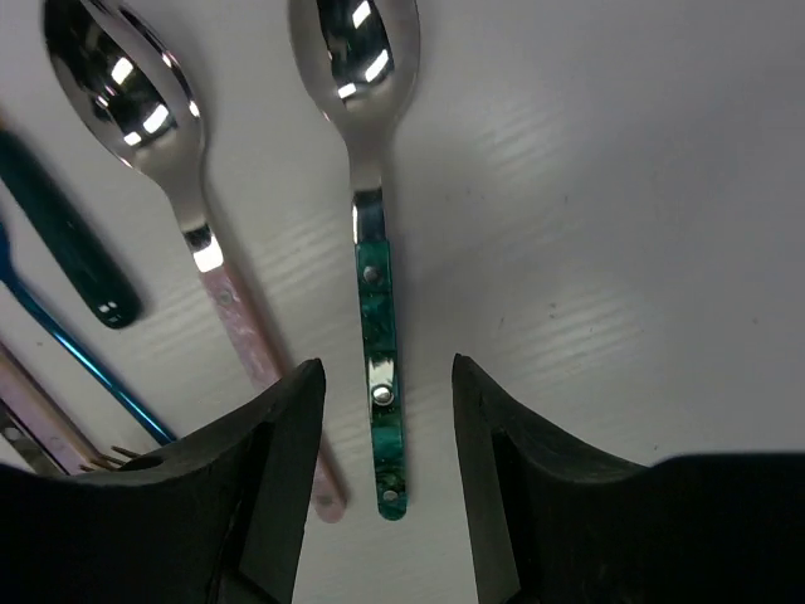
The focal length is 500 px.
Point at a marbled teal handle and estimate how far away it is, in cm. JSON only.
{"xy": [380, 415], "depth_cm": 19.0}
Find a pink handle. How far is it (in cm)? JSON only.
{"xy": [215, 274], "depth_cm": 18.5}
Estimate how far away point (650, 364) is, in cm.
18.2
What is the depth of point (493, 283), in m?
0.181
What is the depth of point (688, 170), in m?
0.165
